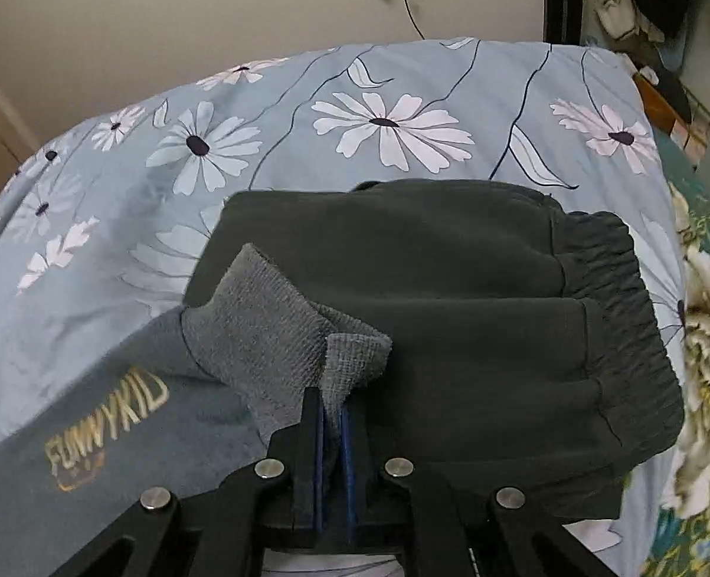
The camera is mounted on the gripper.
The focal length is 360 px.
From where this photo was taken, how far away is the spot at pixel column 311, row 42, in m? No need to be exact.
1.34
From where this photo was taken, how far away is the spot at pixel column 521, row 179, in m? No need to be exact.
0.29
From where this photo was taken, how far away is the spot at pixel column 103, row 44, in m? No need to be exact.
1.28
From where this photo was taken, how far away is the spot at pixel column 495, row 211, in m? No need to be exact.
0.15
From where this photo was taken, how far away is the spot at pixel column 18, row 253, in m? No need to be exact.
0.45
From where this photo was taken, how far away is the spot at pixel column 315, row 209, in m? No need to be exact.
0.18
